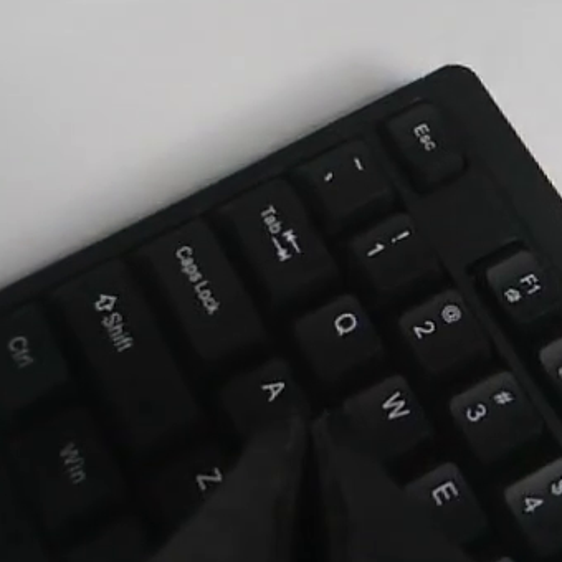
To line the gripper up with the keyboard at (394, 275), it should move 0.7 inches right and 0.8 inches up.
